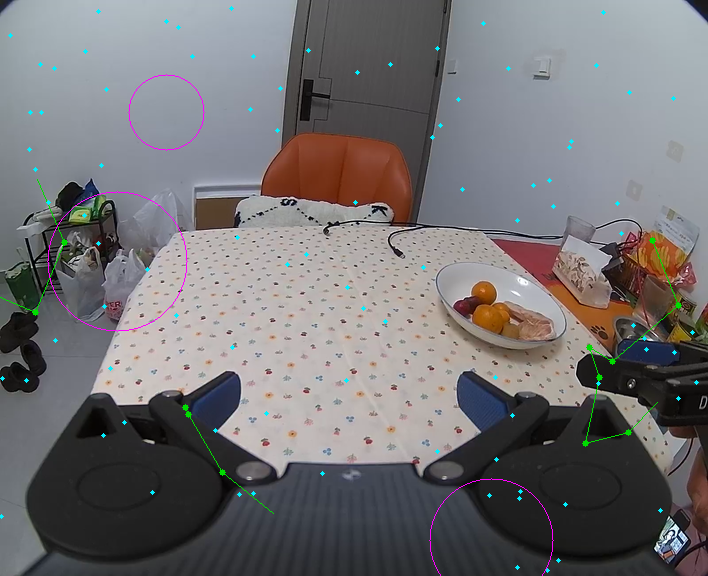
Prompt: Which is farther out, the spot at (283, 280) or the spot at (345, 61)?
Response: spot at (345, 61)

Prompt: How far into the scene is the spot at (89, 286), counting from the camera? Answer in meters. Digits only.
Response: 1.30

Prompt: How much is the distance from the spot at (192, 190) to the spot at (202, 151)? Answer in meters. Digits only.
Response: 0.23

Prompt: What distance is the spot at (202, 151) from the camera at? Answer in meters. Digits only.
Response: 1.53

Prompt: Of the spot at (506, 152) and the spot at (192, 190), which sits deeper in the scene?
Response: spot at (192, 190)

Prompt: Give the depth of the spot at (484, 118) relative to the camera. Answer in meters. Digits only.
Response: 1.33

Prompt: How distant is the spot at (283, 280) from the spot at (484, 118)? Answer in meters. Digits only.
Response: 1.41

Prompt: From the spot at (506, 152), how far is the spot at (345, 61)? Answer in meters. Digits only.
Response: 0.98

